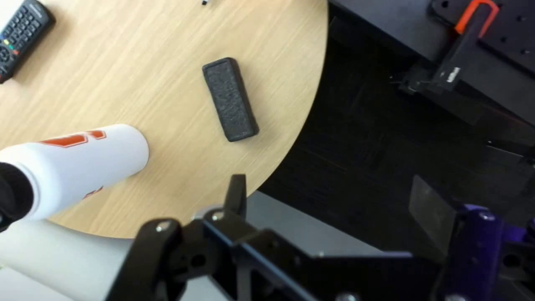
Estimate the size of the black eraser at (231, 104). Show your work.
True span ≈ 12.2 cm
Edges: (217, 60), (243, 138)
Apparent span = sqrt((243 - 217)^2 + (138 - 60)^2) = 82 px
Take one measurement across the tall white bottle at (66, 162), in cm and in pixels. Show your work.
True span ≈ 8.2 cm
Edges: (59, 137), (78, 201)
Apparent span = sqrt((78 - 59)^2 + (201 - 137)^2) = 67 px
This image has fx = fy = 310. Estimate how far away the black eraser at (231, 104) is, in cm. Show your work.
Distance from the camera = focal length * true span / apparent span = 310 * 12.2 / 82 = 46.1 cm
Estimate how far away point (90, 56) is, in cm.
50.4
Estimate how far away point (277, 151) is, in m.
0.503
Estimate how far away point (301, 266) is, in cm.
8.2
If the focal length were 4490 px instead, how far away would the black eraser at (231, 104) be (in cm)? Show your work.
Distance from the camera = focal length * true span / apparent span = 4490 * 12.2 / 82 = 668.0 cm
